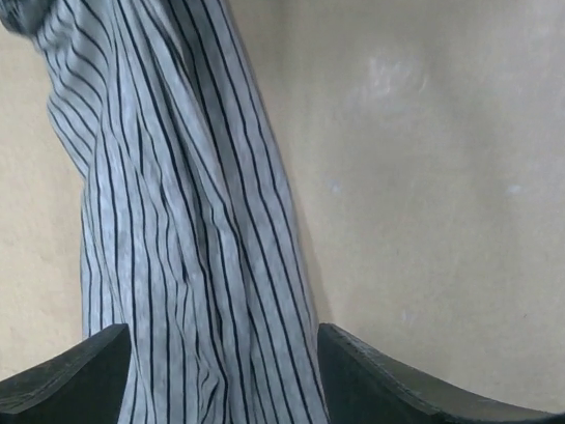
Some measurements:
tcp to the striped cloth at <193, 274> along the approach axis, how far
Approximately 0.025 meters.
